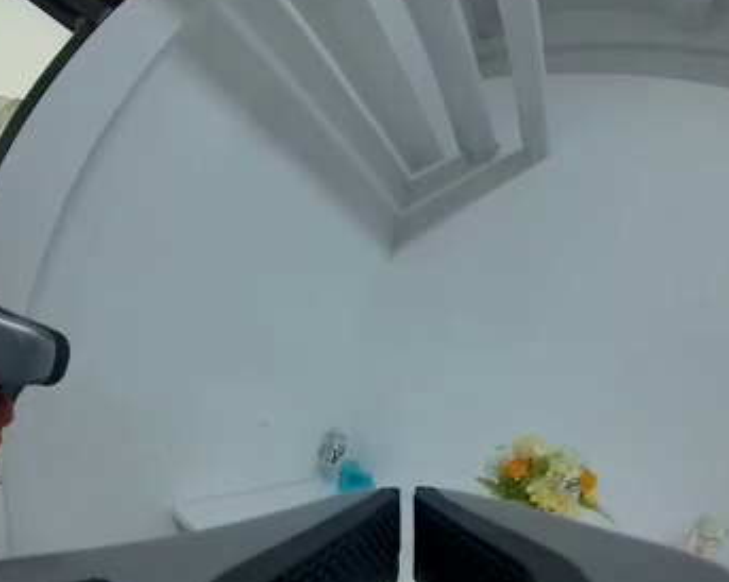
Input: From where this photo was taken, how far away is the point at (568, 75)? I need it in centimeters.
Output: Roughly 103.9 centimeters from the viewpoint.
Input: Camera distance of the point at (538, 362)? I need it in centimeters.
Output: That's 78.2 centimeters.
Input: Does the point at (606, 317) sit beyond the 50 centimeters mark from the camera?
Output: yep
Input: From the camera's point of view, is the point at (551, 215) more than 50 centimeters away?
Output: yep
